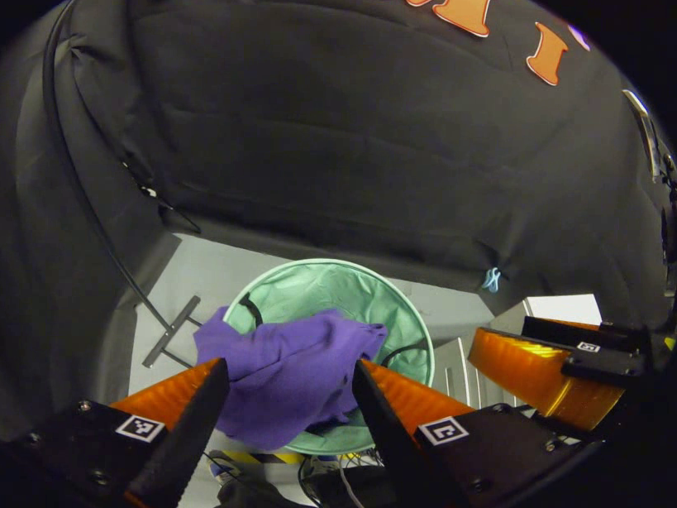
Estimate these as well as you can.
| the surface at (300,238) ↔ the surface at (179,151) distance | 51.4 centimetres |
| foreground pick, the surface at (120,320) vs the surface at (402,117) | the surface at (402,117) |
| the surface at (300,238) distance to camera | 90.8 centimetres |
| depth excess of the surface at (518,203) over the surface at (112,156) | 15.5 centimetres |
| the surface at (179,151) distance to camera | 59.3 centimetres |
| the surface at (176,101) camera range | 45.7 centimetres |
